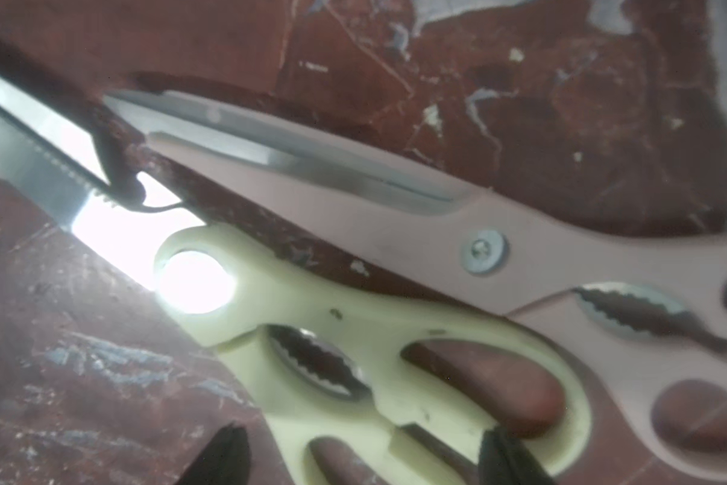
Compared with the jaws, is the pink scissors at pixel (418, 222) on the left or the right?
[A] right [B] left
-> A
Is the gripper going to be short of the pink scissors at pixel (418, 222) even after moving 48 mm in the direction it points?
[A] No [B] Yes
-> A
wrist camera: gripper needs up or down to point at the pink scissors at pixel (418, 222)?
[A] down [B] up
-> B
